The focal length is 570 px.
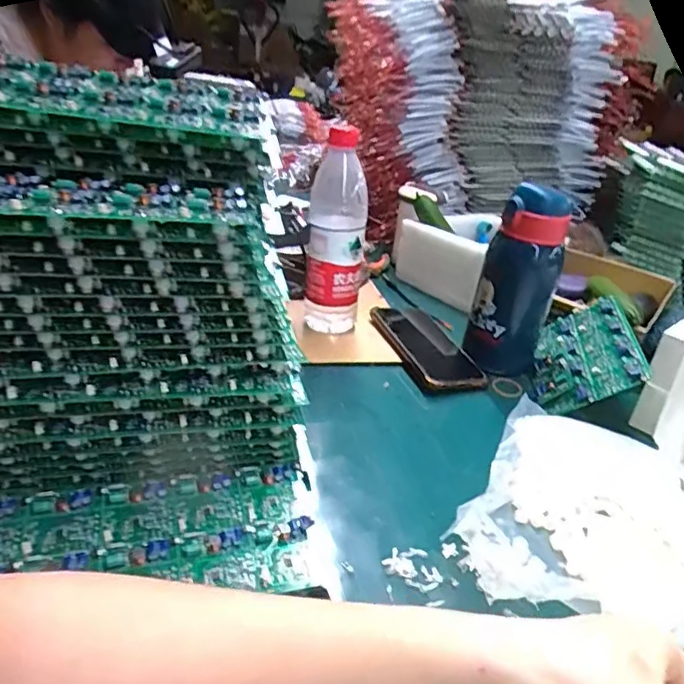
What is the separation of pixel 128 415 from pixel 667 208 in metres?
0.781

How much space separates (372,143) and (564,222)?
1.611 ft

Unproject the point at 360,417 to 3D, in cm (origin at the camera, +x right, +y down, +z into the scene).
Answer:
(1.8, 7.2, 54.5)

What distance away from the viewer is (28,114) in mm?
393

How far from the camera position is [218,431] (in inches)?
16.07

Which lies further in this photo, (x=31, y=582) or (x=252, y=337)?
(x=252, y=337)

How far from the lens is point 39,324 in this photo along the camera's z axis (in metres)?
0.358

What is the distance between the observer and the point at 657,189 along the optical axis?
0.818 m

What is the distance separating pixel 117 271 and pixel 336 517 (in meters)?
0.234

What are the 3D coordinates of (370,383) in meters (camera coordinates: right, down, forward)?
(0.030, 0.043, 0.590)

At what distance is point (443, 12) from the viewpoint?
2.752 feet

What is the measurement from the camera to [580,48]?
88.4 cm

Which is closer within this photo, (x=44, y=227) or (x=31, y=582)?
(x=31, y=582)

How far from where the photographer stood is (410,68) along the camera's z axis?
2.936 feet

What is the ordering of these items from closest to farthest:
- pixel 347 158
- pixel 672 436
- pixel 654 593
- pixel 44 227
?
pixel 44 227 < pixel 654 593 < pixel 672 436 < pixel 347 158

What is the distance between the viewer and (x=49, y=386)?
0.367 metres

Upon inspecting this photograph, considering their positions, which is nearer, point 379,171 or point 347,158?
point 347,158

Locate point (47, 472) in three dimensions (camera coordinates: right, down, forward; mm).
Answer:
(-208, 92, 400)

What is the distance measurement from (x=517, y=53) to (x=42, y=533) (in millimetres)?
898

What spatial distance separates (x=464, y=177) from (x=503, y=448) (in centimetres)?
62.2

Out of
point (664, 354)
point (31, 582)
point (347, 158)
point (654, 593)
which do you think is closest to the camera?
point (31, 582)

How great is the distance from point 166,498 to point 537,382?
0.410 meters

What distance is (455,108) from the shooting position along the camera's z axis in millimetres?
909
